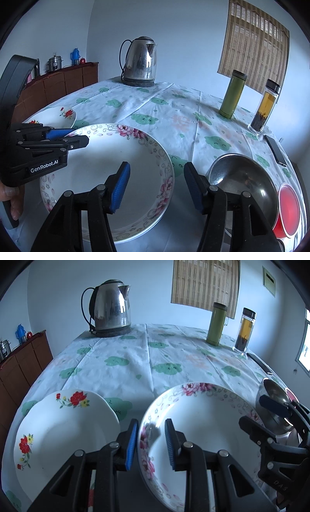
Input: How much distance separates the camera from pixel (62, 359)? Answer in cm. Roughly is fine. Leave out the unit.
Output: 28
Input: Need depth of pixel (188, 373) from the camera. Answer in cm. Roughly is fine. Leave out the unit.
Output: 24
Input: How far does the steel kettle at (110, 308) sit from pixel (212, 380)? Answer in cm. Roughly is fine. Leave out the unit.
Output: 43
